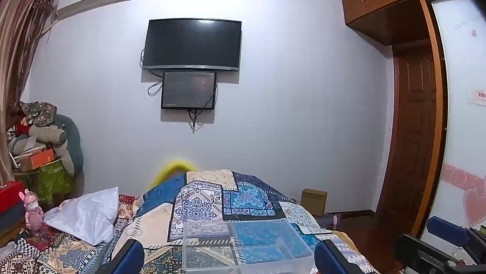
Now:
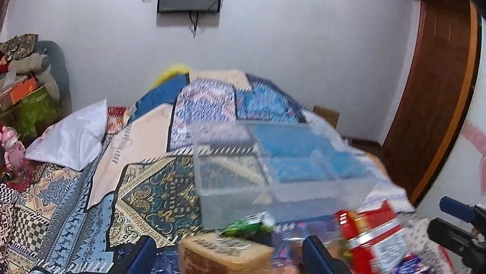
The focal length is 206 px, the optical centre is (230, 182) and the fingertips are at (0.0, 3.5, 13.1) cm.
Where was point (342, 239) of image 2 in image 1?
out of view
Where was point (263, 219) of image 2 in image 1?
out of view
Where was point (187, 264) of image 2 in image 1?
out of view
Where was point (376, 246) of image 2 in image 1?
out of view
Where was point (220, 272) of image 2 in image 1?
out of view
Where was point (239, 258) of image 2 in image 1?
out of view
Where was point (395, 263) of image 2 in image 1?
out of view
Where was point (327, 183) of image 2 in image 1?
[283, 262]
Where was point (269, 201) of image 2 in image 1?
out of view
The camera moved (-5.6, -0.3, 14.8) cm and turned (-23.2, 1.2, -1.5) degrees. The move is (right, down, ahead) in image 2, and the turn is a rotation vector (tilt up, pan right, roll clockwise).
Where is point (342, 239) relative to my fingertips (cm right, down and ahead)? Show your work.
Same point in image 1: out of view, so can't triangulate
Estimated depth ≈ 18.3 cm
Right of the camera ≈ 11.5 cm
Down from the camera ≈ 5.9 cm
Offset = (right, down, depth) - fingertips = (11.5, 5.9, 18.3) - (0.0, 3.5, 13.1) = (11.5, 2.4, 5.2) cm
Would closing now pinch that exact spot? no
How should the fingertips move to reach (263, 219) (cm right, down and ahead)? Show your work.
Same point in image 1: out of view, so can't triangulate
Estimated depth ≈ 21.6 cm
Right of the camera ≈ 3.6 cm
Down from the camera ≈ 4.0 cm
Offset = (right, down, depth) - fingertips = (3.6, 4.0, 21.6) - (0.0, 3.5, 13.1) = (3.6, 0.5, 8.5) cm
Would closing now pinch that exact spot? no
